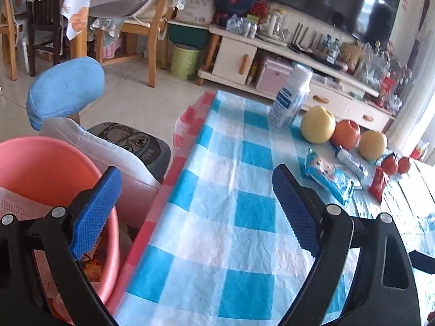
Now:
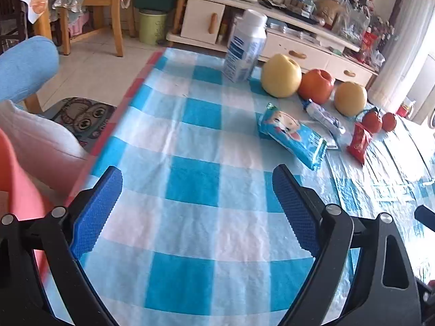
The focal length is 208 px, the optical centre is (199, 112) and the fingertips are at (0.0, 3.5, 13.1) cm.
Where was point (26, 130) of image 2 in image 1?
[93, 153]
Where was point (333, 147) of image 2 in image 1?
[358, 187]
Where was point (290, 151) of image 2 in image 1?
[326, 190]
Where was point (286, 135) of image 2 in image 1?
[325, 176]
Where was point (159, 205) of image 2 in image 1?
[230, 231]
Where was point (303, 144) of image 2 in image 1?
[337, 184]
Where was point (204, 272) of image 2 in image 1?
[266, 284]
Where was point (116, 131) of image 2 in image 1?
[188, 165]
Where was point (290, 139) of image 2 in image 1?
[328, 180]
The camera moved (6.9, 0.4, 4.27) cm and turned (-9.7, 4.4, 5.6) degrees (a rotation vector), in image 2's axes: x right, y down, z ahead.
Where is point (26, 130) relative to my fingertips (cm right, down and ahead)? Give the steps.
Same point in image 1: (93, 153)
Lens distortion: too large to triangulate
Estimated depth: about 19.7 cm
Right of the camera: about -22.2 cm
Down from the camera: about 2.2 cm
Offset = (right, down, depth) - fingertips = (-22.2, 2.2, 19.7) - (0.0, 3.5, 13.1) = (-22.2, -1.3, 6.6) cm
Would the fingertips close on that exact spot? no
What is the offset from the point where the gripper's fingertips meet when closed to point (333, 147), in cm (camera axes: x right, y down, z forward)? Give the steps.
Same point in image 1: (358, 187)
Lens distortion: too large to triangulate
Estimated depth: about 28.3 cm
Right of the camera: about 22.0 cm
Down from the camera: about 5.7 cm
Offset = (right, down, depth) - fingertips = (22.0, 5.7, 28.3) - (0.0, 3.5, 13.1) = (22.0, 2.2, 15.2) cm
Would the fingertips close on that exact spot? no
